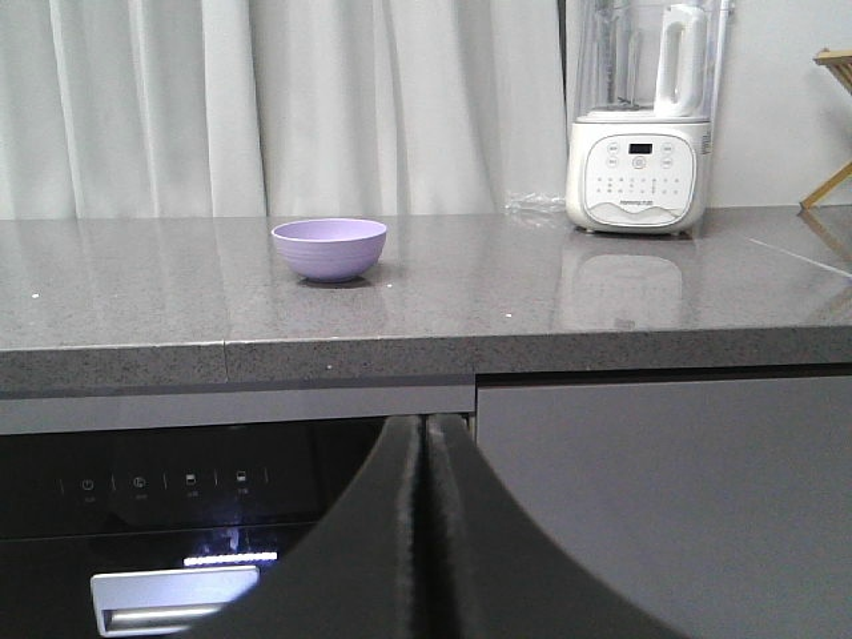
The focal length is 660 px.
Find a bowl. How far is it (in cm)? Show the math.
Location: (333, 249)
Edge pixels: (277, 250), (381, 250)
Apparent span = 381 - 277 = 104 px
Real span: about 11.5 cm
Depth = focal length * real span / apparent span = 660 * 11.5 / 104 = 73.0 cm
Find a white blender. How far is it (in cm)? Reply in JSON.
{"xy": [648, 53], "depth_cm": 98.2}
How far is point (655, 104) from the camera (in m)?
0.969
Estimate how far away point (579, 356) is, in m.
0.611
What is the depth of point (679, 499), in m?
0.682
